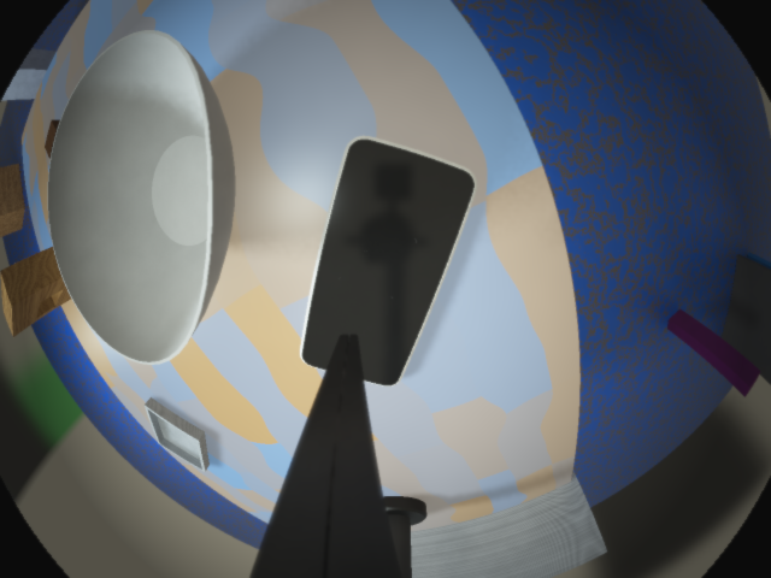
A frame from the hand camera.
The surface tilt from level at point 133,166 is 51°.
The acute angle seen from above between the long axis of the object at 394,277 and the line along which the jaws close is 74°.
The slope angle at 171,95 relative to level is 54°.
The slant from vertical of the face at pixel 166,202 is 90°.
